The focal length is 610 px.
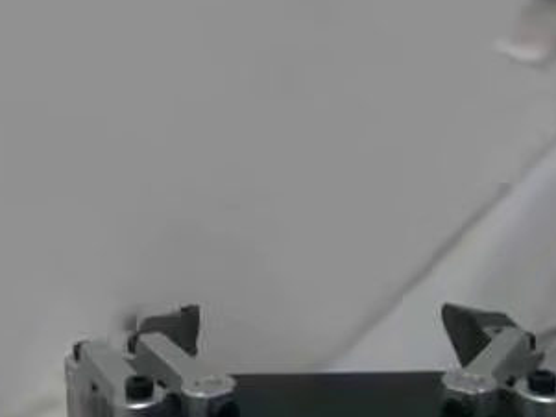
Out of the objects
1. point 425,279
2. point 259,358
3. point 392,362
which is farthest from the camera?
point 259,358

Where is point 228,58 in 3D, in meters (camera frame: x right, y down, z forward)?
(-0.054, -0.163, 0.651)

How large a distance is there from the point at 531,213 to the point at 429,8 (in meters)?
0.24

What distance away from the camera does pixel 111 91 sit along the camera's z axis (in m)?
0.66

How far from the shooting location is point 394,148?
677 mm

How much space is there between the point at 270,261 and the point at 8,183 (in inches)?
12.32

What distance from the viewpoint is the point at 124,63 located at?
2.149ft

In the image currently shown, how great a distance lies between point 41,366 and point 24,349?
29 millimetres

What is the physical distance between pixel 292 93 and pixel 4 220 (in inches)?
14.33

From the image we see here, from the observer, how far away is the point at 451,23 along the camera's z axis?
63.6 cm

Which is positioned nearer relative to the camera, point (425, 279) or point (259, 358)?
point (425, 279)

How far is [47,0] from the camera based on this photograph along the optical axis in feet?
2.09

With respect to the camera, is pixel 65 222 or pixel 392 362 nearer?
pixel 392 362

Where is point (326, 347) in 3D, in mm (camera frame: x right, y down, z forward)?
(59, 168, 746)

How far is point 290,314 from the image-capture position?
0.73 m

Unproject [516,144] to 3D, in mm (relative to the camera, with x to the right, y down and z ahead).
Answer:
(269, -72, 674)

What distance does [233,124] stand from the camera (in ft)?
2.20

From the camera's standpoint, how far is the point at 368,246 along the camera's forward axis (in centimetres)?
70.9

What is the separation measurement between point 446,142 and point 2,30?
50.0cm

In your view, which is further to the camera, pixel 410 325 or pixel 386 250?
pixel 386 250

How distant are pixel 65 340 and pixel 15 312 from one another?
0.07m

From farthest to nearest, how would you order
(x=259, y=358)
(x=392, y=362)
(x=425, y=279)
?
1. (x=259, y=358)
2. (x=425, y=279)
3. (x=392, y=362)

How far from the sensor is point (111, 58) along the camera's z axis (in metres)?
0.65
